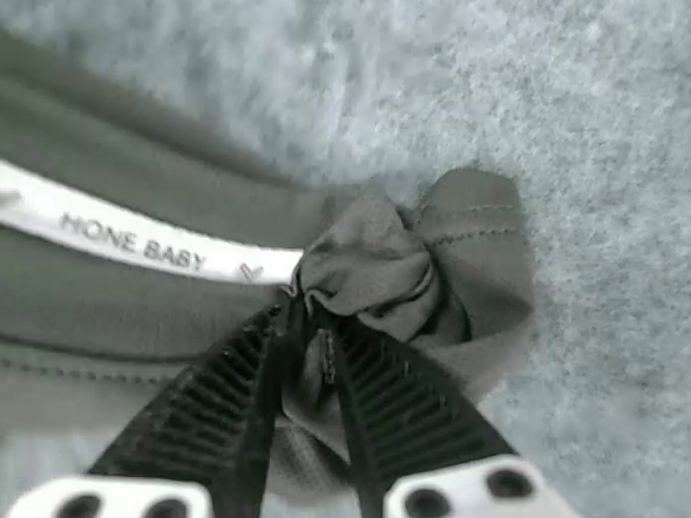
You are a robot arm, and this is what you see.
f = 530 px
(1) How far off is the spot at pixel (469, 65) from whoever took this picture?
Solution: 112 millimetres
(2) What distance is the spot at pixel (311, 41) from the camera at?
Solution: 111 millimetres
(3) How far is the spot at pixel (560, 463) from me, looking through this camera?
Solution: 145 millimetres
